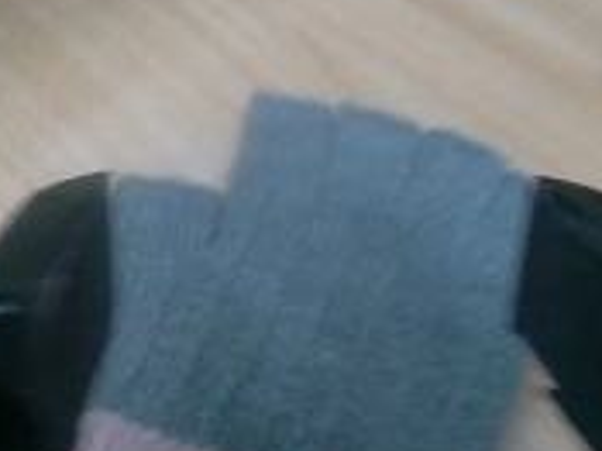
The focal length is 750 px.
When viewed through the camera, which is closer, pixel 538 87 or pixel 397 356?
pixel 397 356

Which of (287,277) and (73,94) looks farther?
(73,94)

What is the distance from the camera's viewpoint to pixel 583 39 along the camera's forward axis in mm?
247

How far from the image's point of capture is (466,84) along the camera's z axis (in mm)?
232

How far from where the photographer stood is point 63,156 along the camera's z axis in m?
0.202

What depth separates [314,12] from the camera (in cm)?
24.4

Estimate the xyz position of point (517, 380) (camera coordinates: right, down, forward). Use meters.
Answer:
(0.046, 0.033, 0.167)

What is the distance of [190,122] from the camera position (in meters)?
0.213

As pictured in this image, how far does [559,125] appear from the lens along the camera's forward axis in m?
0.226

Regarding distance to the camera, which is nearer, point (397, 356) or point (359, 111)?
point (397, 356)

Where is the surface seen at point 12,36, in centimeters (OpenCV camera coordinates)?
(-9.1, -5.9, 22.6)

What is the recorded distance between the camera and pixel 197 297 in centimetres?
17.3

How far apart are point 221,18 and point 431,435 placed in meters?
0.146

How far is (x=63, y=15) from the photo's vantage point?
233mm

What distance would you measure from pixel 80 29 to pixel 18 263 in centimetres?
17.5

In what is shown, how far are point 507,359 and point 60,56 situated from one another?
0.504ft

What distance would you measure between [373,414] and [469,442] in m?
0.020

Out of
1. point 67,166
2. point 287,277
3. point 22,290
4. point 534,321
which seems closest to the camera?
point 22,290

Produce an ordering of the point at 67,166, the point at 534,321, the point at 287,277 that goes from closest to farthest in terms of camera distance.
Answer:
the point at 534,321 < the point at 287,277 < the point at 67,166

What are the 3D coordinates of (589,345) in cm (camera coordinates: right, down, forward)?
(3.1, 1.3, 8.4)

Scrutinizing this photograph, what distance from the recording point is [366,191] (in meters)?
0.193

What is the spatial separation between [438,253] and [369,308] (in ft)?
0.076

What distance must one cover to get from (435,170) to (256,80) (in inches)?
2.48
